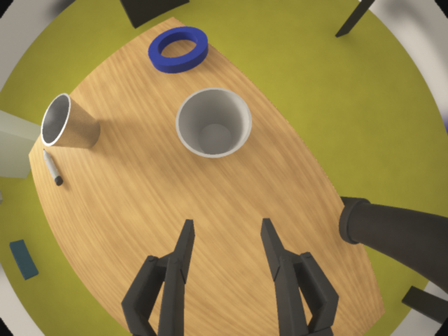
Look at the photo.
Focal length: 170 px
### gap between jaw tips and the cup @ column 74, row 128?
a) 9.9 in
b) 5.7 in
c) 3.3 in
a)

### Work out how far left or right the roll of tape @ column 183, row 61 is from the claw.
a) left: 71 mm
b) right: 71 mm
a)

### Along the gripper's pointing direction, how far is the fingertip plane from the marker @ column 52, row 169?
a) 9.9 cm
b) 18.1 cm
a)

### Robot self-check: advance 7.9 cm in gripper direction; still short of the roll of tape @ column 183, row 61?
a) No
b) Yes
b)

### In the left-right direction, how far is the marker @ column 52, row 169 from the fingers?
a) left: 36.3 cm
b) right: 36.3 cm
a)

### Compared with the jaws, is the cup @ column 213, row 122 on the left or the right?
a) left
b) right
a)

